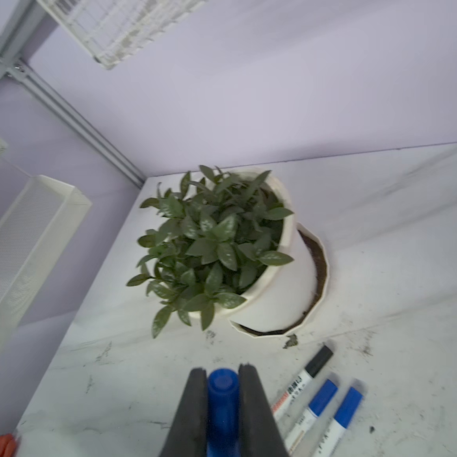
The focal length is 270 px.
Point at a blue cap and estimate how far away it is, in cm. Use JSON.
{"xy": [326, 392], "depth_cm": 27.6}
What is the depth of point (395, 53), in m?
0.284
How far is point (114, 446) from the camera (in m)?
0.402
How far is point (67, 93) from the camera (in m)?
0.596
